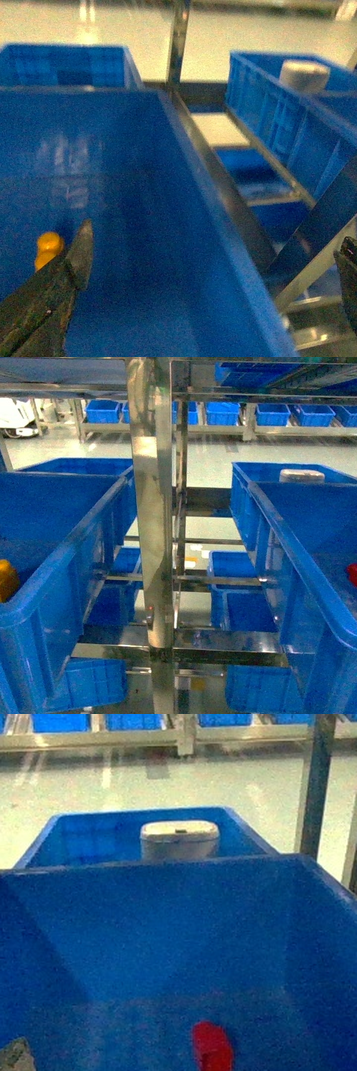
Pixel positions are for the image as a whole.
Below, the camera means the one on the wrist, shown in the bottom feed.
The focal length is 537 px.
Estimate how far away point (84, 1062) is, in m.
0.556
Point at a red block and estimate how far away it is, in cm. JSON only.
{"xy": [213, 1050], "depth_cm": 52.0}
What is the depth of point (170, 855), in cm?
89.0
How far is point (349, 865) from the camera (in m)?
1.072
